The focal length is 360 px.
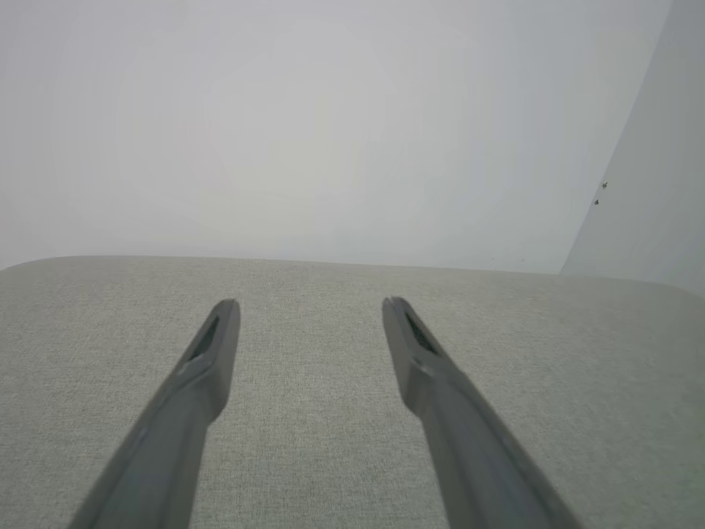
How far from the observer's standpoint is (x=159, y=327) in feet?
1.112

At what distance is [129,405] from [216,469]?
0.090 meters

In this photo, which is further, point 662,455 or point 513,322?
point 513,322

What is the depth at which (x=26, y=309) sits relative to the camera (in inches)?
13.27

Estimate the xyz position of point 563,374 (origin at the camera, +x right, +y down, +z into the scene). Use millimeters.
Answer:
(200, 105, 362)

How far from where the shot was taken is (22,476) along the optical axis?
19.8cm

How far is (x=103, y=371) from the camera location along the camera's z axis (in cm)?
28.0

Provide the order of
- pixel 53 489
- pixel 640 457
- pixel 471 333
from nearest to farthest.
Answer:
pixel 53 489
pixel 640 457
pixel 471 333

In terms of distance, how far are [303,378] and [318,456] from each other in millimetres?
70

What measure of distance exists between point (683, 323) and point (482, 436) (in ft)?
1.958

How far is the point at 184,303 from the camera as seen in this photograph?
378mm

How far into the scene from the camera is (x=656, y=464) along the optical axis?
288 millimetres

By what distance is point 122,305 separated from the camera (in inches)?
14.26

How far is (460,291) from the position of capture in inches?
19.39

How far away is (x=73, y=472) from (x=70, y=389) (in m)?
0.077

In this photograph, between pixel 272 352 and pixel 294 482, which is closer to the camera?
pixel 294 482

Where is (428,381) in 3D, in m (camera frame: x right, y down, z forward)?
(0.016, 0.026, 0.082)

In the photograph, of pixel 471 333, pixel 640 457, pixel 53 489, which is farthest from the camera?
pixel 471 333

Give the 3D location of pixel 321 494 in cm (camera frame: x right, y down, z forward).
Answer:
(-2.0, 14.6, 22.7)

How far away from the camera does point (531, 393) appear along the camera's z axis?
1.086ft

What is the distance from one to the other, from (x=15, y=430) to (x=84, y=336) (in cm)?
10.4

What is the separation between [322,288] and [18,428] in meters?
0.311
